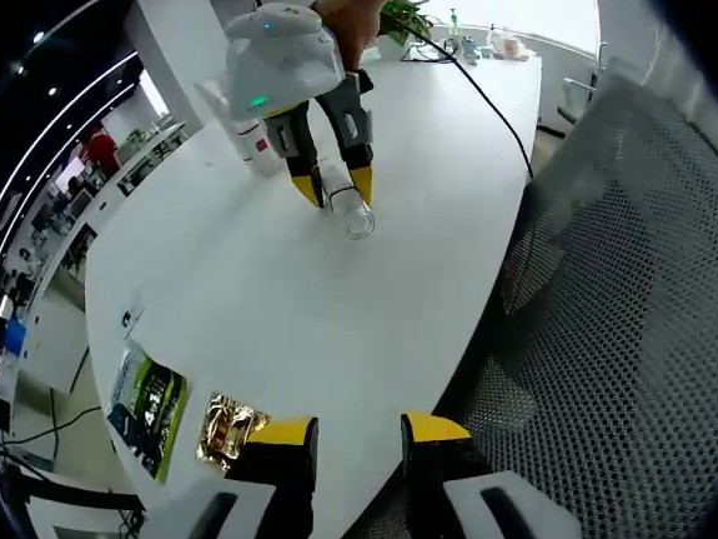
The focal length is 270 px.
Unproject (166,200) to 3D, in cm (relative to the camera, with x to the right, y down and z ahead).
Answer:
(-42.3, -16.5, 45.8)

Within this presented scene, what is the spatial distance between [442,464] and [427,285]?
0.140 m

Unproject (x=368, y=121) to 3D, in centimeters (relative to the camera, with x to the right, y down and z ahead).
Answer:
(0.8, -12.0, 19.1)

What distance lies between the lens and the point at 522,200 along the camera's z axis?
9.28 inches

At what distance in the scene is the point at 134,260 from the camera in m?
0.354

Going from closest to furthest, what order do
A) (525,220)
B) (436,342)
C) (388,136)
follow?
1. (436,342)
2. (525,220)
3. (388,136)

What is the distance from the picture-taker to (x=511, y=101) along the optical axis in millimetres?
392

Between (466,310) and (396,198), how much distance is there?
13.7 centimetres

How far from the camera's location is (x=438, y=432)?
0.271 feet

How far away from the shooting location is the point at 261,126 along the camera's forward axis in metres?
0.306

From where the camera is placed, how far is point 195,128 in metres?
2.048

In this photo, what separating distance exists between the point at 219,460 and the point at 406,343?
0.169 meters

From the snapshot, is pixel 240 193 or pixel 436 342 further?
pixel 240 193

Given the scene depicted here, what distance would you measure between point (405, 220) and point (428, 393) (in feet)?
0.495

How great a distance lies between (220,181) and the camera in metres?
0.404

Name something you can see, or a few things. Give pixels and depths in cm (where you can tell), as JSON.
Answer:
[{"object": "gold packet", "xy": [224, 434], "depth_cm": 15.2}, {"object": "grey mesh chair", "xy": [618, 305]}, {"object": "green packet", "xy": [144, 403], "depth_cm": 17.8}, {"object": "bottle", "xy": [351, 213], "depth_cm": 24.4}, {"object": "black cable", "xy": [491, 104]}]

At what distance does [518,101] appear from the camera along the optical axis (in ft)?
1.281

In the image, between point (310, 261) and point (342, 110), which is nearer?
point (342, 110)
